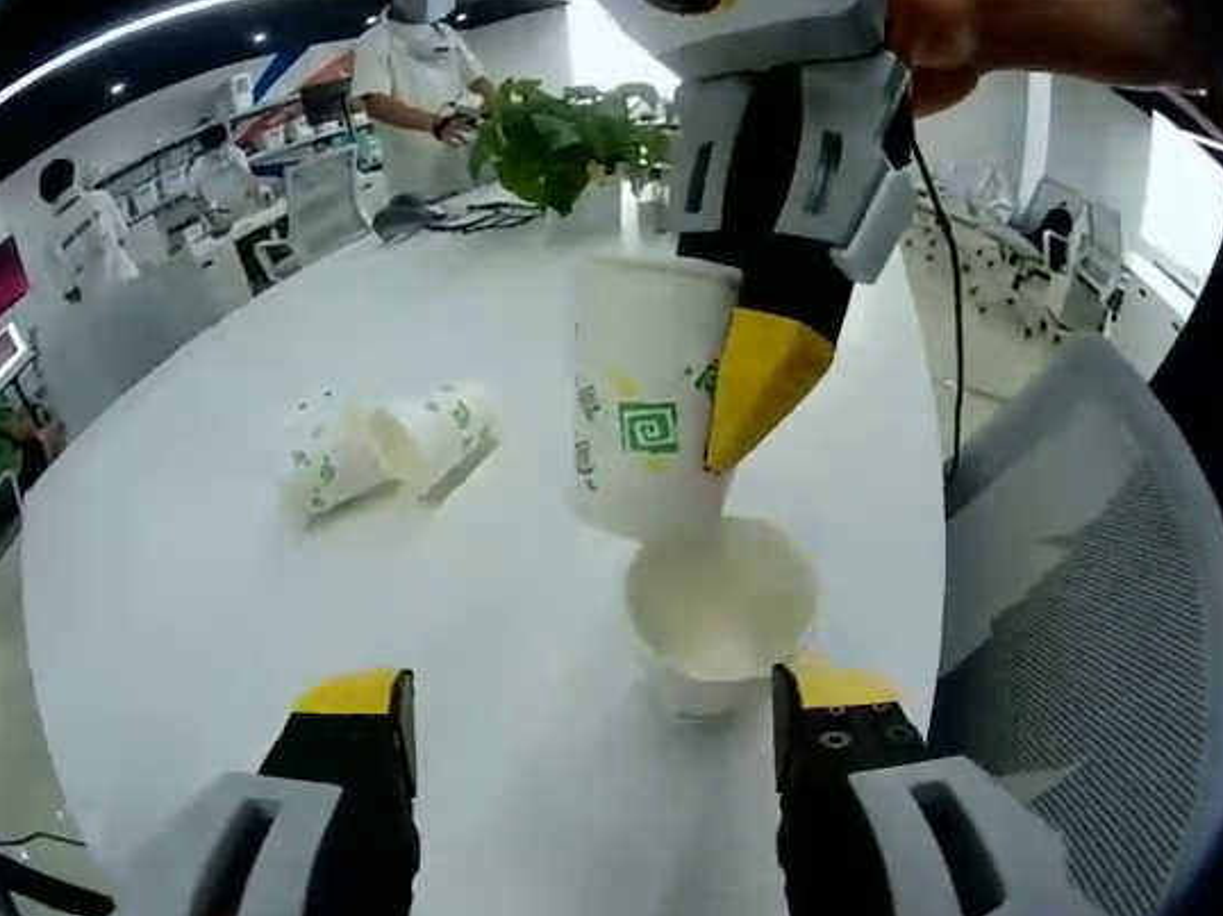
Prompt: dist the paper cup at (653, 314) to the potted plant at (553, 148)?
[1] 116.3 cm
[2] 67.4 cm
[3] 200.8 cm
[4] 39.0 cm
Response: 2

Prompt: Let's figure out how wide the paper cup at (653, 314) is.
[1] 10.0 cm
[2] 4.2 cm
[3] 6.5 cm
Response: 2

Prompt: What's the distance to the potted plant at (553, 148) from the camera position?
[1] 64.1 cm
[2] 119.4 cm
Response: 1

